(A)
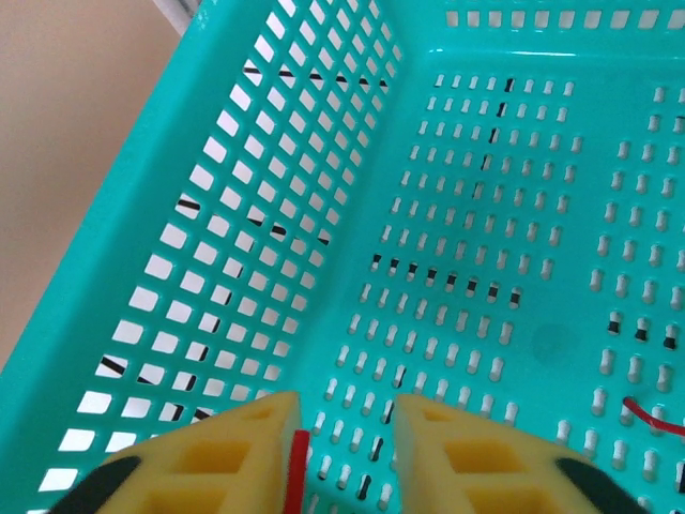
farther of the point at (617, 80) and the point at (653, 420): the point at (617, 80)
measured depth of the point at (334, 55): 7.0 inches
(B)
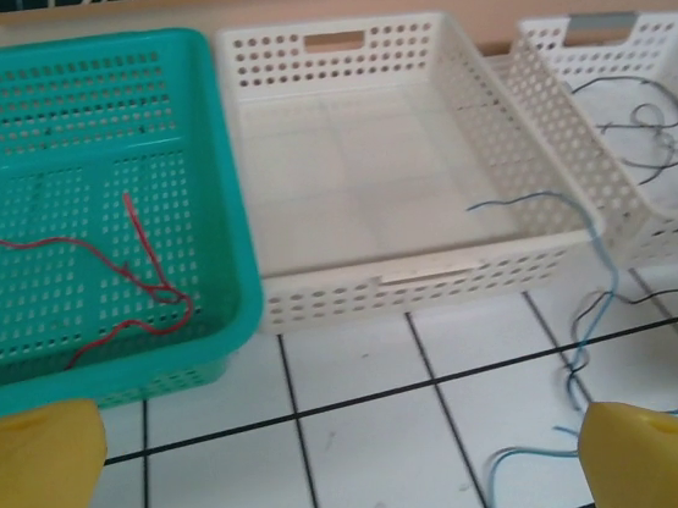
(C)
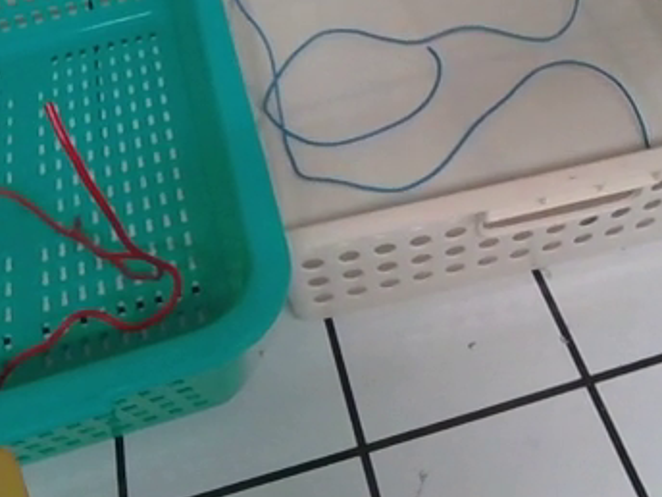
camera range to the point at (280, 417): 13.1 inches
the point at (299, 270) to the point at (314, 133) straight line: 5.2 inches
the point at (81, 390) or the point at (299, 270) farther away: the point at (299, 270)
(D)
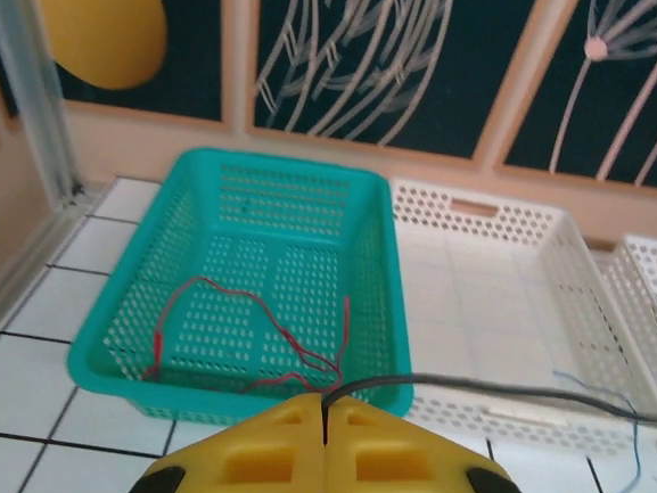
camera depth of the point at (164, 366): 17.2 inches
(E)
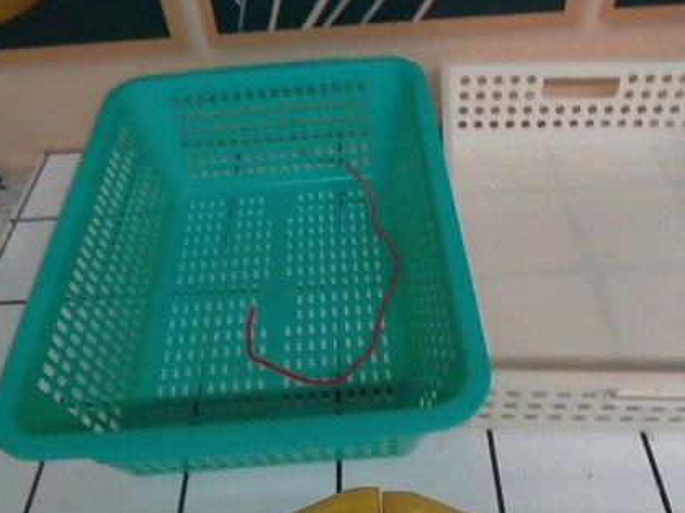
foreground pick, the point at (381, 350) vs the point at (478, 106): the point at (381, 350)
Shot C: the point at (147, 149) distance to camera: 16.9 inches
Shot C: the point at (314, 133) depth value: 16.5 inches
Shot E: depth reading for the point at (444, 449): 16.2 inches
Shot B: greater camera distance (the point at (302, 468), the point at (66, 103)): the point at (66, 103)
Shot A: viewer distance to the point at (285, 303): 7.0 inches
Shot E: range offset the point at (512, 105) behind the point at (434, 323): 7.6 inches
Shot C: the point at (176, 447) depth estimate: 13.0 inches
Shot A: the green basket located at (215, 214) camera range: 5.6 inches
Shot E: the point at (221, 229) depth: 22.5 inches
